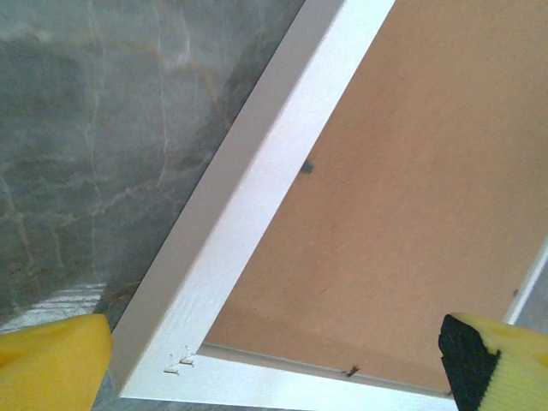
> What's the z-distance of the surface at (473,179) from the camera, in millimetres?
About 220 millimeters
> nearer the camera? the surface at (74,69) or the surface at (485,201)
The surface at (74,69)
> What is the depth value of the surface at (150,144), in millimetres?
About 109 millimeters
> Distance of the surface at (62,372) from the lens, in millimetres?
About 76 millimeters
